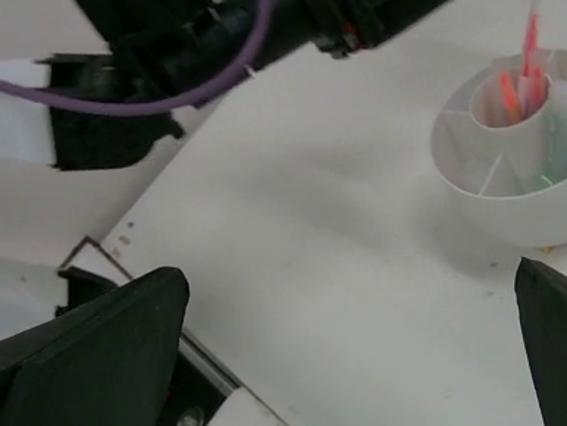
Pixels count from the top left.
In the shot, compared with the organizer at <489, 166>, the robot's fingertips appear lower.
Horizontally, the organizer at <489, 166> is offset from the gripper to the right.
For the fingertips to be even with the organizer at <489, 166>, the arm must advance 22.8 cm.
